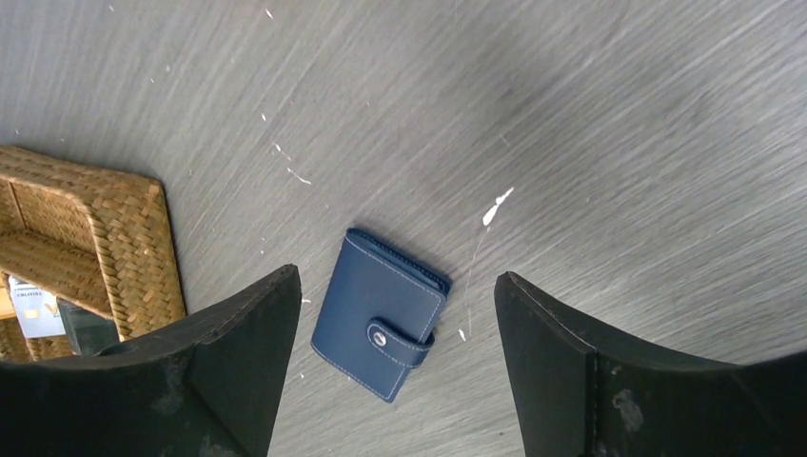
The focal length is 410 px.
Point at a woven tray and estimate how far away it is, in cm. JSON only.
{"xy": [79, 257], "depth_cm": 41.3}
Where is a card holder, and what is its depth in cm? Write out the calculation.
Position in the image: (387, 292)
Edges: (328, 288), (430, 347)
Size in pixels = √((430 − 328)² + (347 − 288)²) = 118 px
Actual size ≈ 7.9 cm
Depth = focal length × actual size ÷ size in pixels = 410 × 7.9 ÷ 118 = 27.4 cm
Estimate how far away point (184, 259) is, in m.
0.365
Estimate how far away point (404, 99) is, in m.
0.230
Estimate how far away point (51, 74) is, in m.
0.358
